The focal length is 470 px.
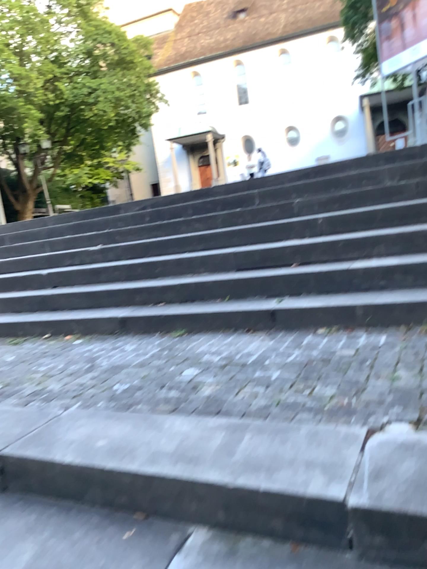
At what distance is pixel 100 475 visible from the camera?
1.43 m

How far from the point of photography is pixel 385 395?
169cm

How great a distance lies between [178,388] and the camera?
6.80 ft

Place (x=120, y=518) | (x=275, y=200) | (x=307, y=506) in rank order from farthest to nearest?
(x=275, y=200) → (x=120, y=518) → (x=307, y=506)

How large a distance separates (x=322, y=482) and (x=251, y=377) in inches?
35.3

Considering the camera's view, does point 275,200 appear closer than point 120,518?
No

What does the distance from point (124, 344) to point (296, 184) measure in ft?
7.49

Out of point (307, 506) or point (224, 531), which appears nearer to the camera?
point (307, 506)

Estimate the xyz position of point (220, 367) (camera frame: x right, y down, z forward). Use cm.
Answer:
(4, 44, 234)

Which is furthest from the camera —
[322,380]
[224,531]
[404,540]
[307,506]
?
[322,380]

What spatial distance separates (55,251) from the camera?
4.89 metres

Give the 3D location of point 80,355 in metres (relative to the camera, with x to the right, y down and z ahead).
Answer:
(-0.83, 0.49, 2.95)

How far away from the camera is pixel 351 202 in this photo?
3684mm

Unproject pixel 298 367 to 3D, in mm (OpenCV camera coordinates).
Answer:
(391, 404, 2146)

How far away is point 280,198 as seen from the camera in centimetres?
427

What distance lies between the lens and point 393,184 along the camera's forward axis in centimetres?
361

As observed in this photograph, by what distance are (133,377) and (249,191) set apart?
268 cm

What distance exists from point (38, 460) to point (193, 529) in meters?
0.60

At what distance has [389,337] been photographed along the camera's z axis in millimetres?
2309

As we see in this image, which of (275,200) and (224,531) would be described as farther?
(275,200)

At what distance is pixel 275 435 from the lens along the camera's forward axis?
58.7 inches

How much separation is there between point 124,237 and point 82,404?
9.05ft

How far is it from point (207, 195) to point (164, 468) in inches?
143
